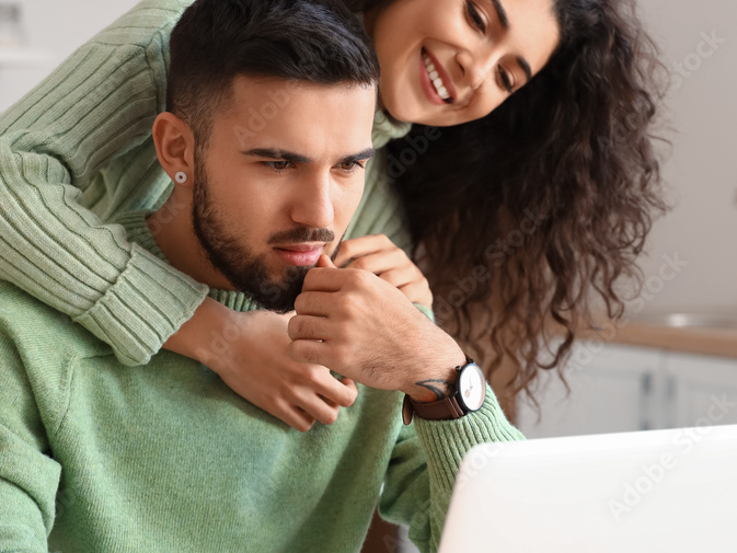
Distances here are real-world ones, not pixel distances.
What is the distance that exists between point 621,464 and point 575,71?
975 mm

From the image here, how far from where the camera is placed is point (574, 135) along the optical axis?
157 centimetres

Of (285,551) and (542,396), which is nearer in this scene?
(285,551)

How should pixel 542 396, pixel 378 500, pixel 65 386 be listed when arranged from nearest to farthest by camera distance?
pixel 65 386 → pixel 378 500 → pixel 542 396

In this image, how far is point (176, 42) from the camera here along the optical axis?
1132mm

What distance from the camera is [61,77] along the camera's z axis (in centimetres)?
119

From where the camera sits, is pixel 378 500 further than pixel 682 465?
Yes

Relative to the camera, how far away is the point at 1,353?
3.26 feet

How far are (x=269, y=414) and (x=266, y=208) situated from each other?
0.24 m

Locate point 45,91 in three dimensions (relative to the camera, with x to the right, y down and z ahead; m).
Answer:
(-0.35, -0.20, 1.18)

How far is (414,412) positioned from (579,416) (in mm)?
1942

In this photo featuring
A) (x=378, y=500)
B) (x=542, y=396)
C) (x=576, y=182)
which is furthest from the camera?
(x=542, y=396)

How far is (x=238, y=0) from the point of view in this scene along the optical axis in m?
1.08

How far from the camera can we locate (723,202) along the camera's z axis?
322 centimetres

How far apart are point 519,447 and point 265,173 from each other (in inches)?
18.8

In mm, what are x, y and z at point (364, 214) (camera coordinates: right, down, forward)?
(-6, -87, 1515)

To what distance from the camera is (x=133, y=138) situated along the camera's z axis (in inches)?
48.1

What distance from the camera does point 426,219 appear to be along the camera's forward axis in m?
1.64

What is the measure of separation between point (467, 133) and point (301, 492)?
2.12 feet

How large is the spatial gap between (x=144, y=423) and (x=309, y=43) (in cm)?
41

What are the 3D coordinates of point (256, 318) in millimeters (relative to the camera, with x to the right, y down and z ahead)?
(-118, 44, 1142)

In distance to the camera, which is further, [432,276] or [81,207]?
[432,276]

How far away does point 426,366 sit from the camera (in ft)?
3.33
